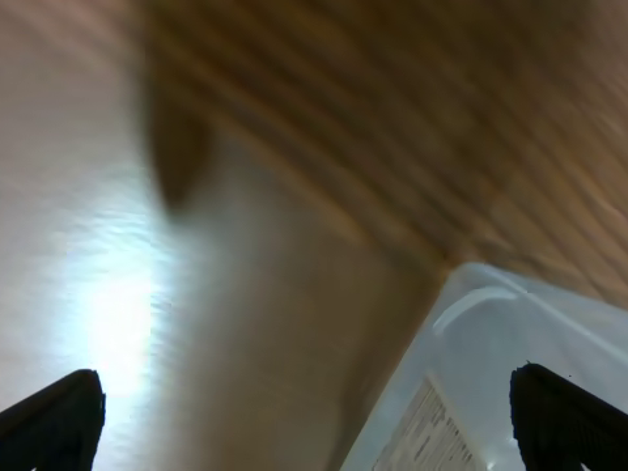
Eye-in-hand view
depth diff the point at (247, 289) - the point at (67, 29) - 40 mm.
depth diff the point at (340, 250) - the point at (69, 225) - 22 mm.
depth diff the container at (554, 353) - the point at (599, 62) - 51 mm.
depth of the point at (55, 270) - 142 mm.
the point at (325, 208) depth - 152 mm.
